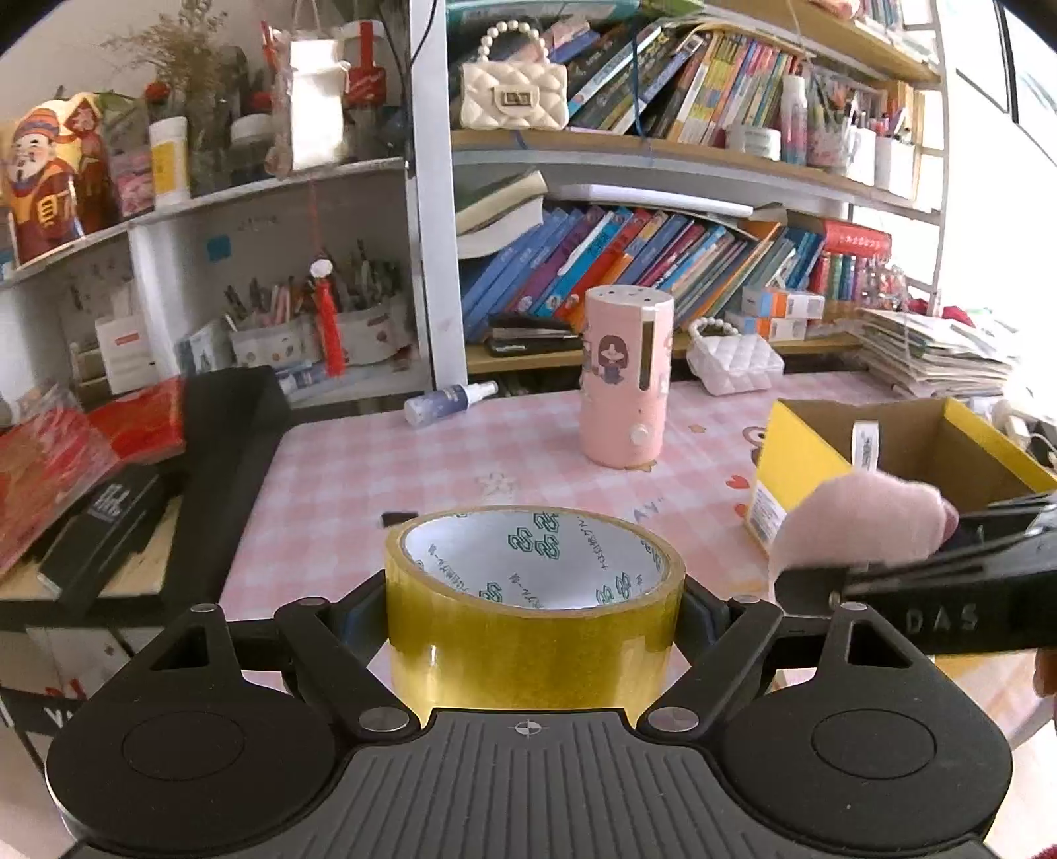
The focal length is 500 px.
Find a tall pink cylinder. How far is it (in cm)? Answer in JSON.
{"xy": [625, 375], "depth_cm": 42.7}
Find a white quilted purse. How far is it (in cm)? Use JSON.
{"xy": [732, 360], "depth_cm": 60.5}
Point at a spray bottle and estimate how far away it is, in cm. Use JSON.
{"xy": [449, 400], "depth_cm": 56.1}
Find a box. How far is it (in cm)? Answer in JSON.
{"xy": [924, 442], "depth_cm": 37.6}
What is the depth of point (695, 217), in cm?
64.2
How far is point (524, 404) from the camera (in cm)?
60.0
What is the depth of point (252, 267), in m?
0.708
